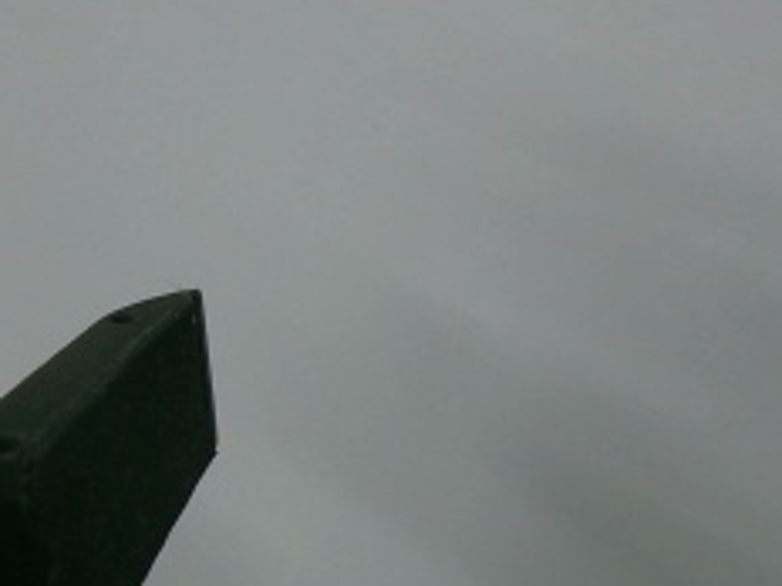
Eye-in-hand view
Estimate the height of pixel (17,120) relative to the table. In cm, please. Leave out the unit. 0.0
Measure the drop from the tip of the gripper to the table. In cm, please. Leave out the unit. 4.9
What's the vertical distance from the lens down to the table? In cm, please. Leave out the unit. 14.7
